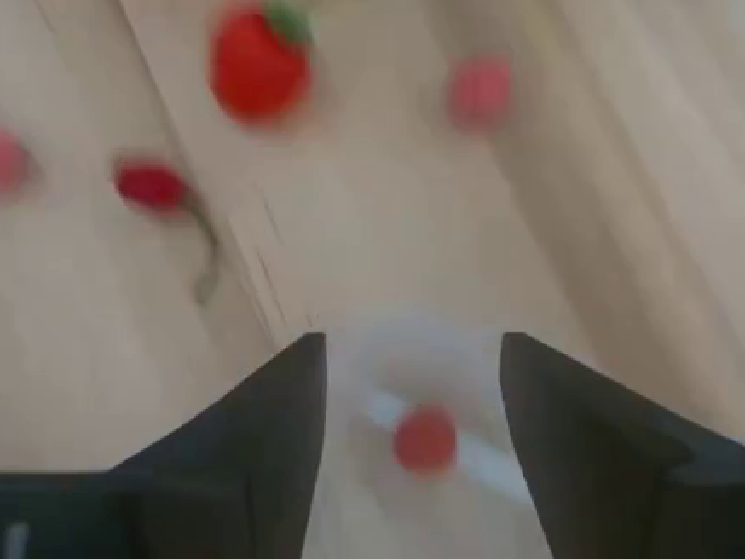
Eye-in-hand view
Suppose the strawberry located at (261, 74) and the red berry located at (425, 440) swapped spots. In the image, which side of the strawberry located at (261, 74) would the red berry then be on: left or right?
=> left
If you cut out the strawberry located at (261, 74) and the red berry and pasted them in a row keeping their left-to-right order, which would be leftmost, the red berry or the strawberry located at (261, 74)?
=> the strawberry
